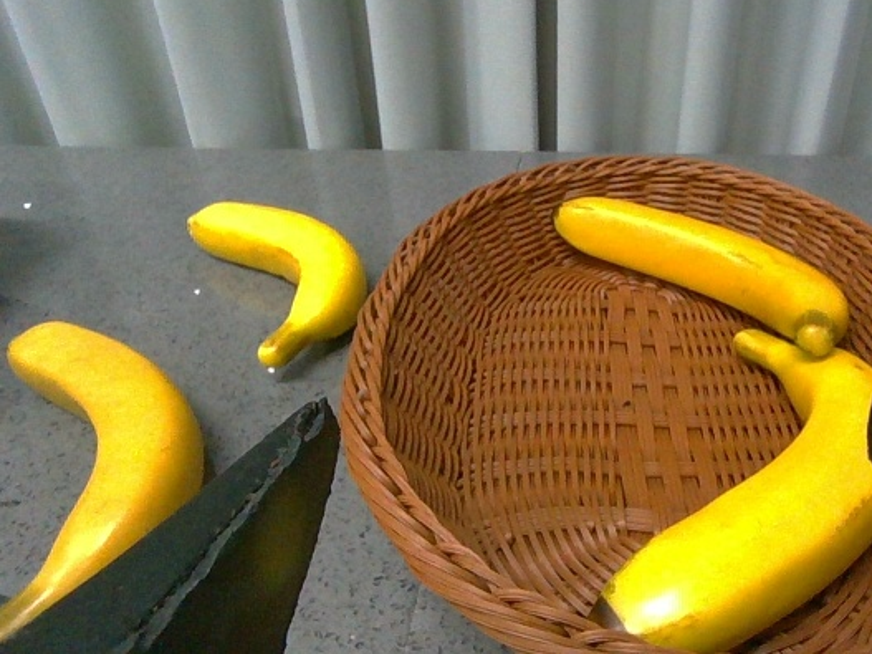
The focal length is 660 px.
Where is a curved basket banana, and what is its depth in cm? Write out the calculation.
Location: (682, 249)
Endpoints: (693, 288), (720, 227)
Span in pixels = sqrt((720 - 693)^2 + (288 - 227)^2) = 67 px
Actual span ≈ 3.7 cm
Distance = focal length * actual span / span in pixels = 660 * 3.7 / 67 = 36.4 cm
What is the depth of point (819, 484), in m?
0.221
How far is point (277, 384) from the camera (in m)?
0.341
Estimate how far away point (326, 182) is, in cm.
57.2
